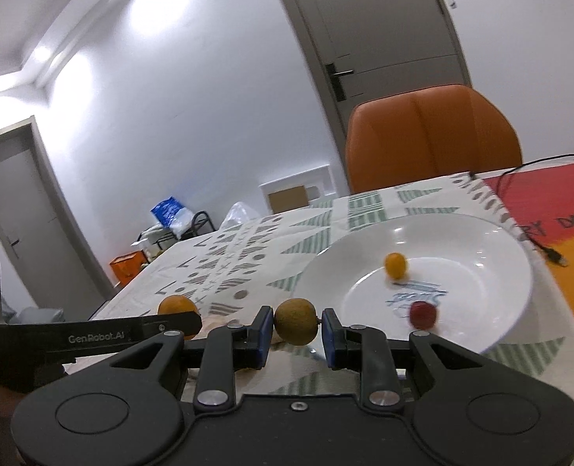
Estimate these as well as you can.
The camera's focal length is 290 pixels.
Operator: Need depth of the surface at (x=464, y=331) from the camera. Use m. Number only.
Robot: 0.180
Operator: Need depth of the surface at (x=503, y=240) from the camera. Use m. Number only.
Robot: 0.207
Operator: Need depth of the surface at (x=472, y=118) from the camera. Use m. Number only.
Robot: 0.613
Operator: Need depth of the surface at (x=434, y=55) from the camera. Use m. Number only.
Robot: 1.255
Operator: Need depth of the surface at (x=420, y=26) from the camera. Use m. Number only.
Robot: 1.196
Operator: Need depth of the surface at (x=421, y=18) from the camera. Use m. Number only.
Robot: 1.170
